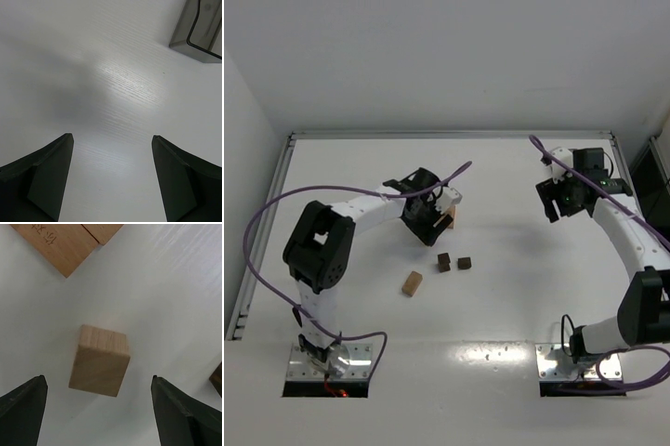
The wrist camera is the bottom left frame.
The small tan cube at (99, 360) lies roughly 1.6 cm from the fingertips.
